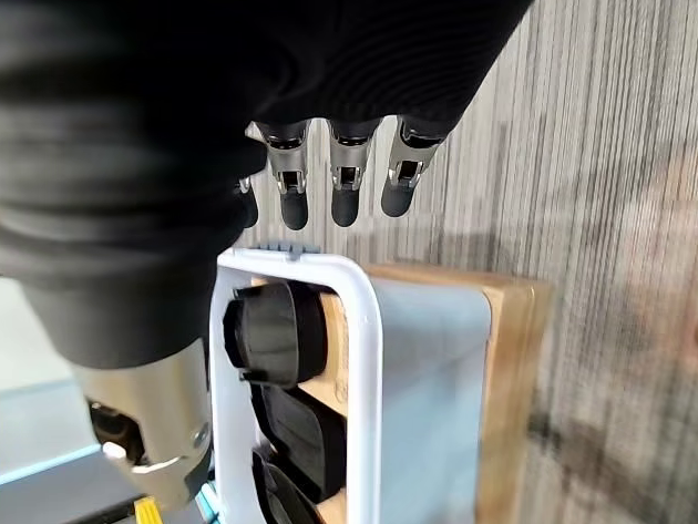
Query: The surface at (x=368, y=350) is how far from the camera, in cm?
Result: About 28.0cm
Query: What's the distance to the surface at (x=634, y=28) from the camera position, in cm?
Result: About 42.3cm
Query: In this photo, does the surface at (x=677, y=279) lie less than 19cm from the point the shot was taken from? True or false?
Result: False
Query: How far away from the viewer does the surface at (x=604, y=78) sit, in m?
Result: About 0.447m
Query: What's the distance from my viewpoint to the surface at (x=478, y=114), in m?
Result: About 0.564m
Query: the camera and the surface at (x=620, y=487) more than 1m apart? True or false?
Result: False
